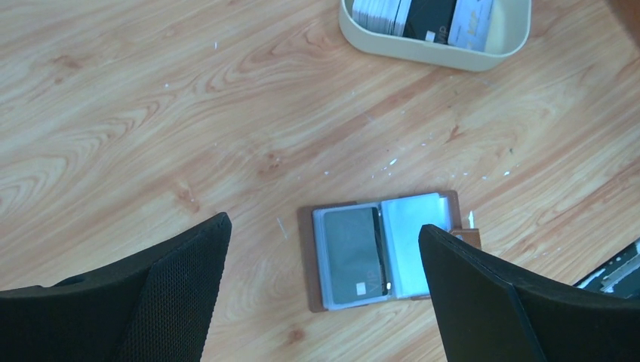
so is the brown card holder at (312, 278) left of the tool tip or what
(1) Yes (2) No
1
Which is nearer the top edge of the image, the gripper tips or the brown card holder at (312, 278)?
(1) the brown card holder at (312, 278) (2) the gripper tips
2
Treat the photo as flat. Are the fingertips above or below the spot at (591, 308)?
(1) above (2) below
1
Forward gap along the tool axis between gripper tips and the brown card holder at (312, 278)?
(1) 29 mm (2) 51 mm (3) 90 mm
2
